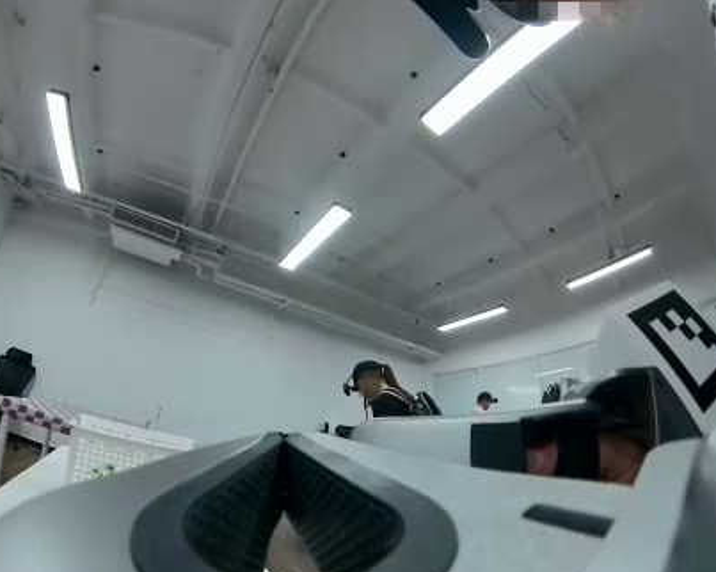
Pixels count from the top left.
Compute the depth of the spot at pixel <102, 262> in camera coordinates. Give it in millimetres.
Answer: ~2572 millimetres
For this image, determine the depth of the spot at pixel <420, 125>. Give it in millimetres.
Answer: ~2480 millimetres
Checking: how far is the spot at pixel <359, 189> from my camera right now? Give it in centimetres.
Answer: ~317.3 centimetres
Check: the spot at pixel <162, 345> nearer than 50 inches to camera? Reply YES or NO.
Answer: NO
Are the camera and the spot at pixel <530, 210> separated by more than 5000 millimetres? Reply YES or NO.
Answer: NO
